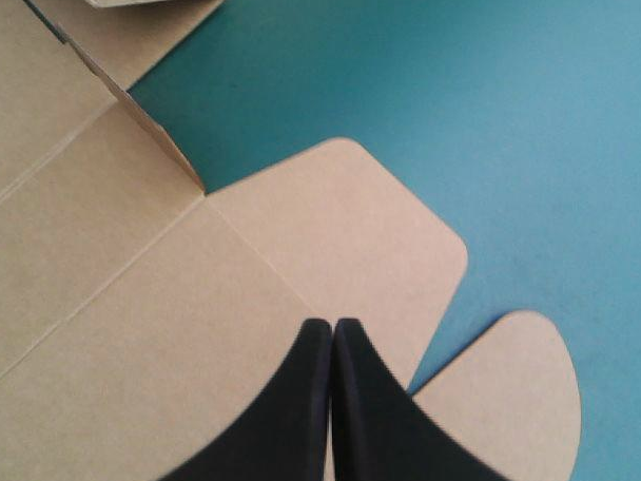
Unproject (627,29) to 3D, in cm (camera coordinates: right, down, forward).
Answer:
(20.6, -14.2, 34.4)

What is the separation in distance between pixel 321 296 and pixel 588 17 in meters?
0.260

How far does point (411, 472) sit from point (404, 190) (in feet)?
0.923

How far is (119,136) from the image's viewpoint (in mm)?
358

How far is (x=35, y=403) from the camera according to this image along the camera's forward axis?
33.2 centimetres

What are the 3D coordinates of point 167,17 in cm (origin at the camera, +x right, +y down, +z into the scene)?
(-10.9, -15.9, 36.9)

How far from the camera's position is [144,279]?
34.0 centimetres

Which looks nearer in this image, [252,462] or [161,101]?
[252,462]

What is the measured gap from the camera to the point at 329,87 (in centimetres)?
35.3

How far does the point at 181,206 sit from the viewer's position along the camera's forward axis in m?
0.346

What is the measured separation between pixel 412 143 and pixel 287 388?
0.907 feet

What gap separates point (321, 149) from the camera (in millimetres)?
345

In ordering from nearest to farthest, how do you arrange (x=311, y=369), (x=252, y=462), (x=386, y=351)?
(x=252, y=462)
(x=311, y=369)
(x=386, y=351)

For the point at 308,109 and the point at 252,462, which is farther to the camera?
the point at 308,109

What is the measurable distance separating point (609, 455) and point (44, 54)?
44.7cm

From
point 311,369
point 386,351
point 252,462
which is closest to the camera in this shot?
point 252,462

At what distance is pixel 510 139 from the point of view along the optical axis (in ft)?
1.106

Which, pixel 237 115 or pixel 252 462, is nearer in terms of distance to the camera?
pixel 252 462

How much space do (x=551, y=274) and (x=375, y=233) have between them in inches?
4.33

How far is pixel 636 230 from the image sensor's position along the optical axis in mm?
322

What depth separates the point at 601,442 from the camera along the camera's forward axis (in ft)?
0.995

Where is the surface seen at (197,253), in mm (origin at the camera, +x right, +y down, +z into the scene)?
(-80, 8, 340)

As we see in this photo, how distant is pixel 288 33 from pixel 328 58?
0.114 ft
